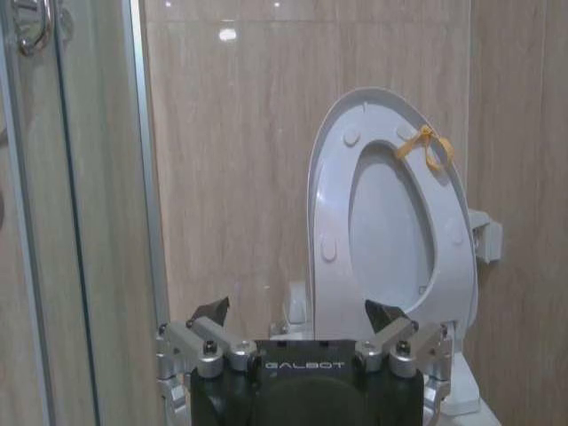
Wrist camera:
In the actual world, the surface at x=472, y=330 is how far from the surface at x=439, y=163?
A) 26.6 cm
B) 41.4 cm
C) 64.5 cm
D) 17.1 cm
-> C
Does the surface at x=439, y=163 sit beyond the 30 cm mark from the camera?
A) No
B) Yes
-> B
Work out which of the surface at x=224, y=114 and the surface at x=437, y=207 is closer to the camera.
A) the surface at x=437, y=207
B) the surface at x=224, y=114
-> A
